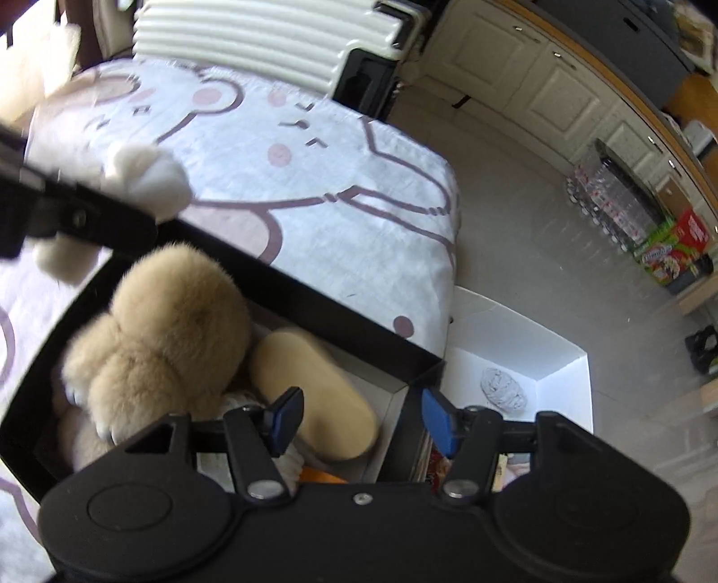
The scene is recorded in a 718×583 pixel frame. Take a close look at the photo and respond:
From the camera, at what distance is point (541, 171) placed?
1.06 metres

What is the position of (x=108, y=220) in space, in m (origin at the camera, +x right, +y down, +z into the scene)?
(-0.078, -0.028, 0.077)

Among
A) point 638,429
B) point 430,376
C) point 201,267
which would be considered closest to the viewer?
point 201,267

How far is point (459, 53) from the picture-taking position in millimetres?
904

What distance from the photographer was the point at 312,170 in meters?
0.33

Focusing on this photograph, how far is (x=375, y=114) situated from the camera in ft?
1.45

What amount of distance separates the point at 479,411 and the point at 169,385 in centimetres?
12.7

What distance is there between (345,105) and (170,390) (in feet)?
1.50

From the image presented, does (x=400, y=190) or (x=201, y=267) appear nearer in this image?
(x=201, y=267)

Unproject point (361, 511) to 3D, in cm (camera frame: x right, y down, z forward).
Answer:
(-0.1, 3.5, 5.1)

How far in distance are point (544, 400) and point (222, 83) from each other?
2.291ft

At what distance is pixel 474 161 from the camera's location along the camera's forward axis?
34.25 inches

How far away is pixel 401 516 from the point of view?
50 mm

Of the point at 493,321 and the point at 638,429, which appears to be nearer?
the point at 493,321

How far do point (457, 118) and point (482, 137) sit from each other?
0.12m

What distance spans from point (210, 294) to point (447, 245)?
26.9 centimetres

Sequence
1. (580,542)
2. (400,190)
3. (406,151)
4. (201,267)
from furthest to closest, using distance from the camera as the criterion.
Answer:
(406,151), (400,190), (201,267), (580,542)

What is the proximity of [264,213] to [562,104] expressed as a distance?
49.48 inches

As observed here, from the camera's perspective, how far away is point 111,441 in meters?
0.11

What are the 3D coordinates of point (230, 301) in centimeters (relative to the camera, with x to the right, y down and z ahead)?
(-7.1, -0.5, 16.4)

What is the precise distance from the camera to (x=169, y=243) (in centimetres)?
17.6

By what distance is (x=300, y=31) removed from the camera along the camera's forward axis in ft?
1.09
